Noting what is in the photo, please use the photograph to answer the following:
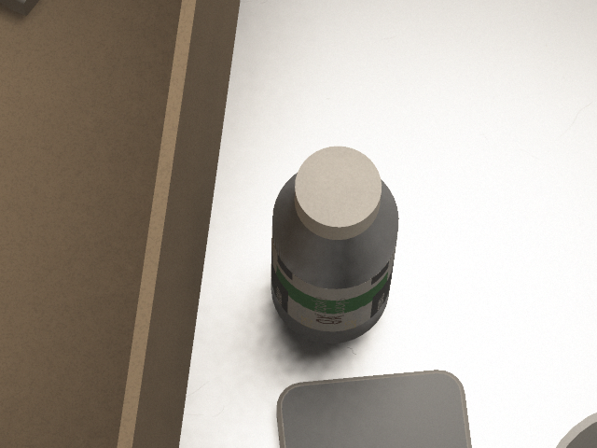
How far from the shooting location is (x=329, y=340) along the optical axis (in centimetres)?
105.0

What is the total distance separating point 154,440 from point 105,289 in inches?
6.45

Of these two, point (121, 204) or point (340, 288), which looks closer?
point (340, 288)

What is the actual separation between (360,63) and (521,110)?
66 mm

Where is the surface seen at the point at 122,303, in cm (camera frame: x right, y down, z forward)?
(-6.7, 3.0, 105.5)

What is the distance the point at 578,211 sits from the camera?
3.523 feet

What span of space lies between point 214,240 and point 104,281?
0.045 meters

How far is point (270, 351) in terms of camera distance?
1052 millimetres

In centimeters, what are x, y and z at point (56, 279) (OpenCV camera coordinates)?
(-9.2, 2.1, 105.8)

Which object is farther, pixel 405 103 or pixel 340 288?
pixel 405 103

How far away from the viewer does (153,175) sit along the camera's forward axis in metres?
1.073

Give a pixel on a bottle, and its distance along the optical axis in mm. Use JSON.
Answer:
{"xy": [333, 246], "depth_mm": 972}

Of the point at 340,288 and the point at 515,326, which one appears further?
the point at 515,326

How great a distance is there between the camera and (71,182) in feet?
3.515

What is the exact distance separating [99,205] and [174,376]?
12.2 centimetres

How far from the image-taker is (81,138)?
1.078 metres

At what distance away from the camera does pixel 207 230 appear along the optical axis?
1.061m

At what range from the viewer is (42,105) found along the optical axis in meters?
1.082
